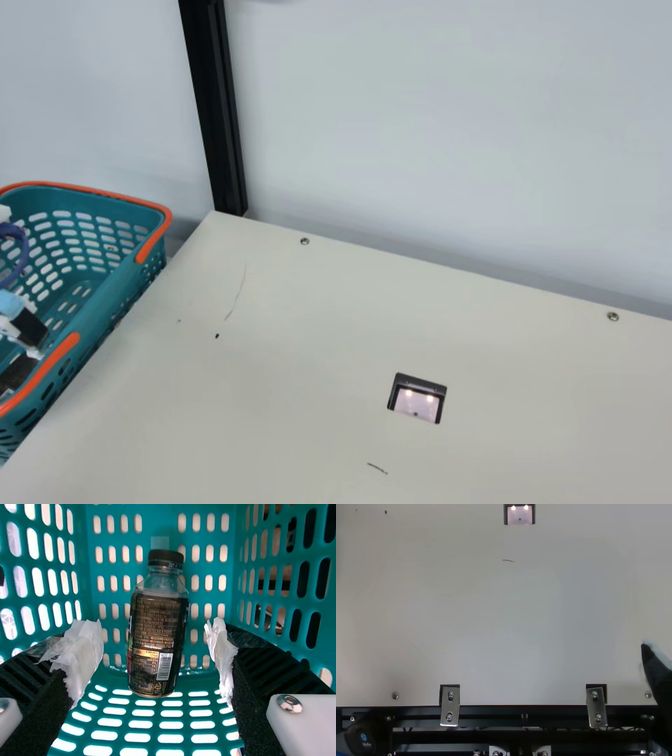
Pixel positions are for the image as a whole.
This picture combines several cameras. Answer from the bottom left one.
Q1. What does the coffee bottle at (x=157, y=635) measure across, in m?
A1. I'd put it at 0.062 metres.

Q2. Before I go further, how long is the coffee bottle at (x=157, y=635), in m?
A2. About 0.164 metres, I think.

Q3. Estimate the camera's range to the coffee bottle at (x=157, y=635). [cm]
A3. I'd say 21.7 centimetres.

